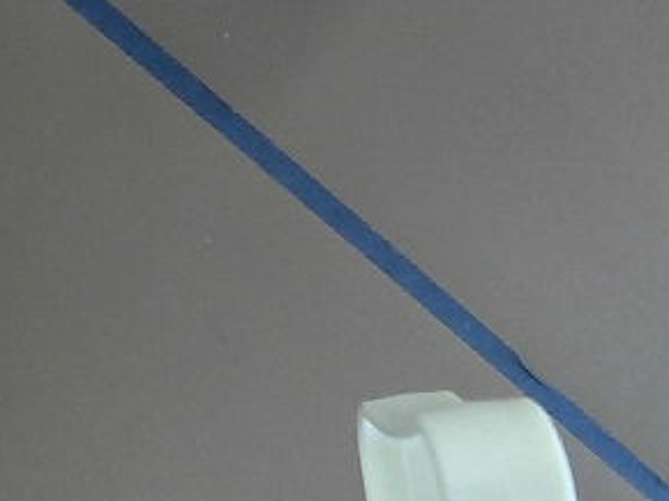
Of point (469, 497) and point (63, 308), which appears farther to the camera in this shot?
point (63, 308)

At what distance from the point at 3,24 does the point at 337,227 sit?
0.142 meters

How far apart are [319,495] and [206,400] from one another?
6.1 centimetres

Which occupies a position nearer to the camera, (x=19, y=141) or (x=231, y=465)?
(x=19, y=141)

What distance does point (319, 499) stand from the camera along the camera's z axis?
42.7 centimetres

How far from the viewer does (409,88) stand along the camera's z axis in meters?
0.408

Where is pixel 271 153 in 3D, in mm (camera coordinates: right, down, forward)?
(-24, -36, 399)

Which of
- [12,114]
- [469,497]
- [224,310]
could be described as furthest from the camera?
[224,310]

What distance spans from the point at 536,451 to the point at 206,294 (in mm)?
233

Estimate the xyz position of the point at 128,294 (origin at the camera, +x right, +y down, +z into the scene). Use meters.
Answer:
(-0.077, 0.016, 0.396)

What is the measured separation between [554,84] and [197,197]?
14.2 cm

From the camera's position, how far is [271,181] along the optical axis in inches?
15.81

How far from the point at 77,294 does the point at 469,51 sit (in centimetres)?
17.1

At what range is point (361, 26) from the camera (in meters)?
0.400

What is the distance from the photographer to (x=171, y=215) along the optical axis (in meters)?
0.395

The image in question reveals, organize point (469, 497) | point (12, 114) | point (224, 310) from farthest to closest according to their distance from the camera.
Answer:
point (224, 310), point (12, 114), point (469, 497)

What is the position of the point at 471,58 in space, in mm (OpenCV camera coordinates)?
(50, -71, 411)

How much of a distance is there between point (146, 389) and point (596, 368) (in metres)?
0.181

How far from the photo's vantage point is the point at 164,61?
1.265 ft

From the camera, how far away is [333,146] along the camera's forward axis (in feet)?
1.328

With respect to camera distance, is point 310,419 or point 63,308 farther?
point 310,419

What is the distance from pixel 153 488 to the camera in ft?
1.346

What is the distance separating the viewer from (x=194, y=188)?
0.396 metres
